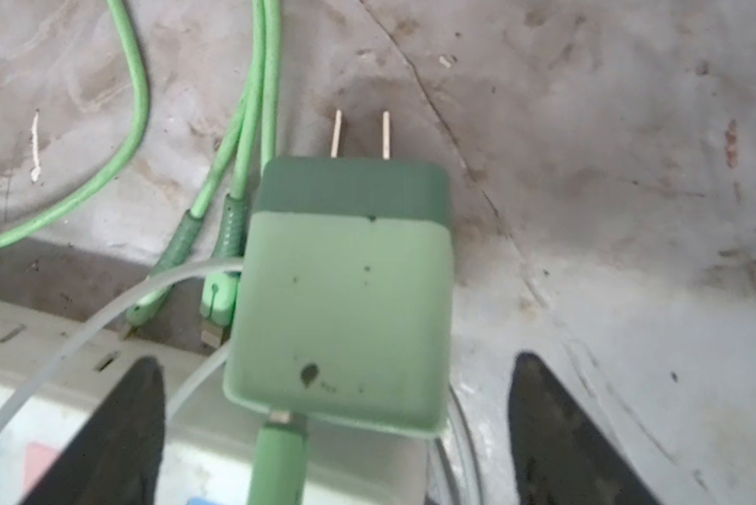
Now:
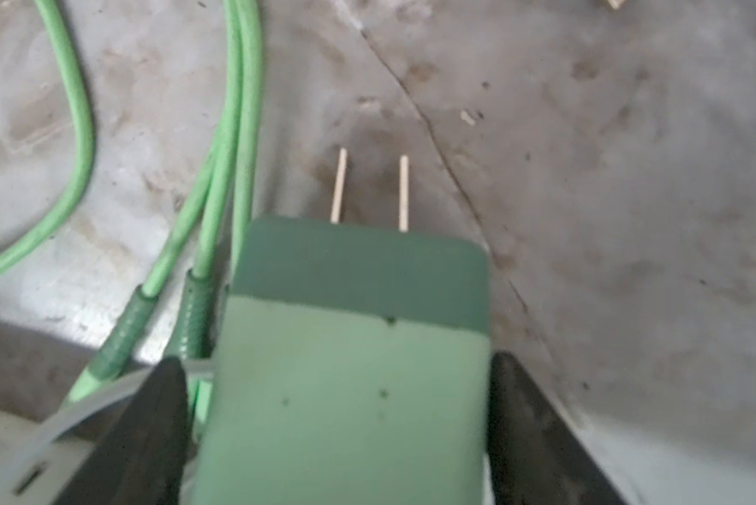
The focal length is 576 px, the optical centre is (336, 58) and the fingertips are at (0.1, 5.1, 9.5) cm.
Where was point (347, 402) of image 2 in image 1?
[341, 276]
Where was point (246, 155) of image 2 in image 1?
[269, 102]
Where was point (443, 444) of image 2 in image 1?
[415, 301]
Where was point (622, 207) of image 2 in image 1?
[568, 126]
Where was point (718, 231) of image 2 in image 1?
[645, 140]
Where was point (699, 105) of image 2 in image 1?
[625, 41]
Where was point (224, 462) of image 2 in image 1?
[250, 323]
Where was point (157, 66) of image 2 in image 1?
[198, 34]
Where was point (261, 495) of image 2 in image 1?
[278, 342]
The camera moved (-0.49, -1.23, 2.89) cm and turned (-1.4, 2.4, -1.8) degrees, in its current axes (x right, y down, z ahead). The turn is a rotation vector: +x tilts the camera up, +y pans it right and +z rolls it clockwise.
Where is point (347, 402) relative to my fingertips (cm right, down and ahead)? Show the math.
Same point in image 1: (341, 276)
Lens distortion: small
With the camera's turn undone = (341, 276) rotated by (1.4, -2.4, 1.8) degrees = (310, 260)
Disparity in y = 260 − 402 = -142 px
Pixels from centre = 260 − 58 = 202 px
Depth = (focal length × move down − pixels from centre × move ahead) / disparity = (576 × (-1.23) − 202 × 2.89) / (-142) = (-708.48 − 583.78) / (-142) = -1292.26 / (-142) = 9.1 cm
Right of the camera ≈ 0.2 cm
Down from the camera ≈ 5.1 cm
Offset = (right, down, depth) − fingertips = (0.2, 5.1, 9.1) − (0.1, 5.1, 9.5) = (0.1, 0.0, -0.4) cm
Between the fingers? yes
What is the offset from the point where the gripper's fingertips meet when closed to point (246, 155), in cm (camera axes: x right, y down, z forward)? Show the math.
Same point in image 1: (269, 102)
Lens distortion: small
With the camera's turn undone = (269, 102) rotated by (1.4, -2.4, 1.8) degrees = (243, 86)
Disparity in y = 86 − 155 = -69 px
Pixels from centre = 86 − 58 = 28 px
Depth = (focal length × move down − pixels from centre × move ahead) / disparity = (576 × (-1.23) − 28 × 2.89) / (-69) = (-708.48 − 80.92) / (-69) = -789.4 / (-69) = 11.4 cm
Right of the camera = (x − centre x) × depth / focal length = (246 − 336) × 11.4 / 576 = -1.8 cm
Down from the camera = (y − centre y) × depth / focal length = (155 − 58) × 11.4 / 576 = 1.9 cm
Offset = (right, down, depth) − fingertips = (-1.8, 1.9, 11.4) − (0.1, 5.1, 9.5) = (-1.9, -3.2, 1.9) cm
Between the fingers? no
